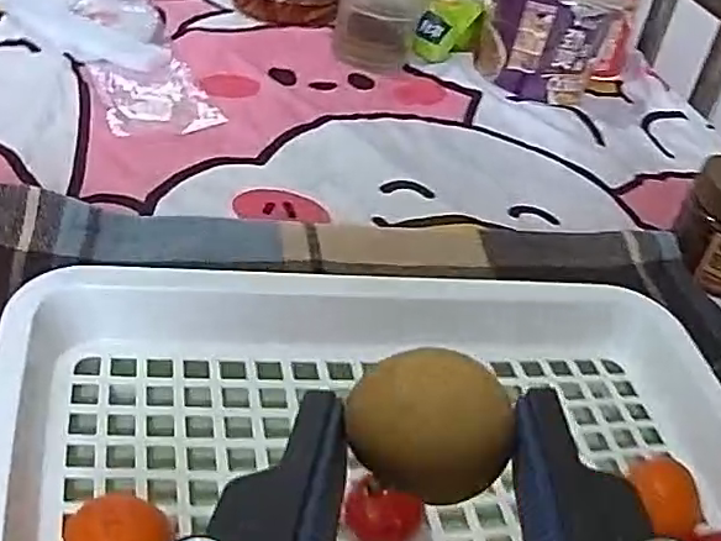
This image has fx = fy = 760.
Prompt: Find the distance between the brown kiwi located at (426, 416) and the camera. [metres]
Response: 0.110 m

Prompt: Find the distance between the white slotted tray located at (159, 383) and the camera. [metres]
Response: 0.295 m

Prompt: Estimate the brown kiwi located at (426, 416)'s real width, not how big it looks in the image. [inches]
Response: 1.0 in

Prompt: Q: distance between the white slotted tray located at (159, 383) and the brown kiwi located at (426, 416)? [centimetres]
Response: 21.8 cm

